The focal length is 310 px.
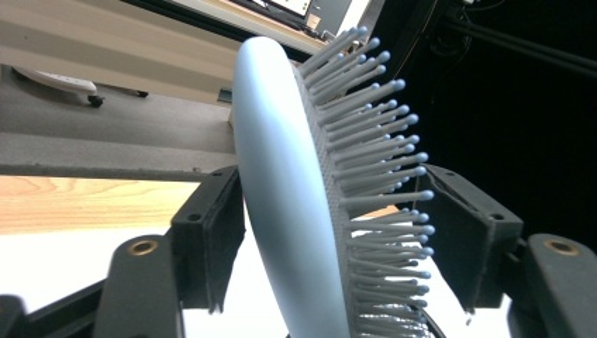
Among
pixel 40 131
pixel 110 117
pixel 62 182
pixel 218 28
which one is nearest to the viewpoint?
pixel 62 182

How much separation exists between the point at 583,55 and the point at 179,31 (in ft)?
4.342

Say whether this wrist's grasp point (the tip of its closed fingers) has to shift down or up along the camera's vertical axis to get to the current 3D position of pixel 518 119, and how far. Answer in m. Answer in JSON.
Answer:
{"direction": "up", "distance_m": 0.178}

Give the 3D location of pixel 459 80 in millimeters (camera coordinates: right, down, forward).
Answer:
(659, -356, 1235)

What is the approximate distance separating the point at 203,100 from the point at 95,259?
1.196 metres

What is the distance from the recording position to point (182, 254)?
73 millimetres

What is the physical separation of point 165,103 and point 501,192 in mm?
1805

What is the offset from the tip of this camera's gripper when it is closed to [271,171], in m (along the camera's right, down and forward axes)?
(-0.016, -0.006, -0.047)

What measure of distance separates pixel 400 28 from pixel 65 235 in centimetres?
133.1

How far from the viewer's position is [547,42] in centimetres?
99.3

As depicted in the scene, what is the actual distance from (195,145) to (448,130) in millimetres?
1223

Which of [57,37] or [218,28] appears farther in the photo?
[57,37]

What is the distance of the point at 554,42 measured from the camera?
3.213ft

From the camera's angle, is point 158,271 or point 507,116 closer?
point 158,271

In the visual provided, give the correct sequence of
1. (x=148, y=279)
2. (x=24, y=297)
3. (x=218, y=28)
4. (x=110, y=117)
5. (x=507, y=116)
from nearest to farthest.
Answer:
1. (x=148, y=279)
2. (x=24, y=297)
3. (x=218, y=28)
4. (x=507, y=116)
5. (x=110, y=117)

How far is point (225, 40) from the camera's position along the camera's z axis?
1207 mm

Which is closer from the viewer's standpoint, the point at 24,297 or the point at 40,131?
the point at 24,297

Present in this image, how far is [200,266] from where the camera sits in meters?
0.073

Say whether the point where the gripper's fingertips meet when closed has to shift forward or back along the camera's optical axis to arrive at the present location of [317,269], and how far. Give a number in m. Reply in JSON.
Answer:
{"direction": "back", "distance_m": 0.050}

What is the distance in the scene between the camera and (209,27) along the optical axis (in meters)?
0.860

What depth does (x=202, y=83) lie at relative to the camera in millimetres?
1280

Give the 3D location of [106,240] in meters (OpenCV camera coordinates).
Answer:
(-0.152, 0.057, 0.240)

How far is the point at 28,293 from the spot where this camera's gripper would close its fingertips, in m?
0.205

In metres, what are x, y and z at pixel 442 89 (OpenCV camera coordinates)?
(0.616, -0.335, 1.289)

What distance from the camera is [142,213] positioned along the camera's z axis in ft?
0.981

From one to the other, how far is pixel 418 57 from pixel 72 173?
1428mm

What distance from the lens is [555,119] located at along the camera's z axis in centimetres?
96.6
